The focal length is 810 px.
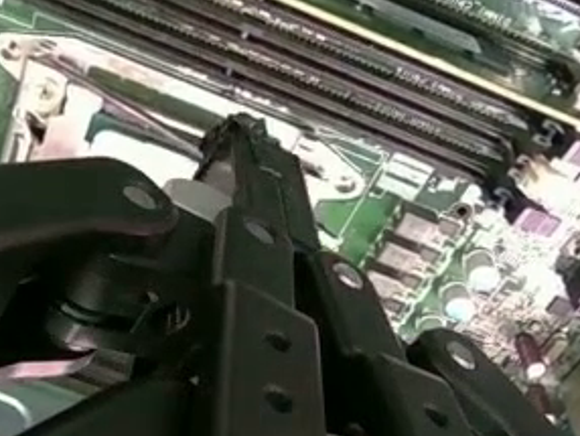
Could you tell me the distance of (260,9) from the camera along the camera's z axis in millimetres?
190

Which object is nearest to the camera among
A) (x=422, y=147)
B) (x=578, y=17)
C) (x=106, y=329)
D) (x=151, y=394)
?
(x=151, y=394)

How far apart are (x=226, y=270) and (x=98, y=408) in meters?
0.032

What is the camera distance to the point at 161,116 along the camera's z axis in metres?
0.205

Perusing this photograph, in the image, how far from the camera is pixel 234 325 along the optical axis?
0.094 metres

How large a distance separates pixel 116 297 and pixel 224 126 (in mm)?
68

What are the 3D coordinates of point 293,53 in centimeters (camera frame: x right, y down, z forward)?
(0.0, -4.0, 19.7)

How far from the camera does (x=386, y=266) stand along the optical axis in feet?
0.754

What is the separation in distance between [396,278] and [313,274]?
10.9 cm

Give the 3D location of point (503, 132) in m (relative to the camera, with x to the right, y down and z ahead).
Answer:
(0.052, -0.021, 0.205)

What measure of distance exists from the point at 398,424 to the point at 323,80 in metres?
0.120

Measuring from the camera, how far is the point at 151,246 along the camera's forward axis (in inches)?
4.38

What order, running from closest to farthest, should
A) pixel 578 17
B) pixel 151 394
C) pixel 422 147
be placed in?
pixel 151 394 → pixel 578 17 → pixel 422 147

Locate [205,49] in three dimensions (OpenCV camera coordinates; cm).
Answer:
(-2.1, -4.1, 19.6)

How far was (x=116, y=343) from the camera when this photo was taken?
0.360ft

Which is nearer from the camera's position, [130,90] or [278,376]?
[278,376]

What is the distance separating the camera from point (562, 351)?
0.820ft

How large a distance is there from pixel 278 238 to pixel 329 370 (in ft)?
0.081

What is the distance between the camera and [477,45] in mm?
181

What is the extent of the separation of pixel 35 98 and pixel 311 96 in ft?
0.233

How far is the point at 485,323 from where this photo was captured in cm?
24.5

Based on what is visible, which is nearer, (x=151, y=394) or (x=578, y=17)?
(x=151, y=394)

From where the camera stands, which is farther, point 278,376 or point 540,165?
point 540,165
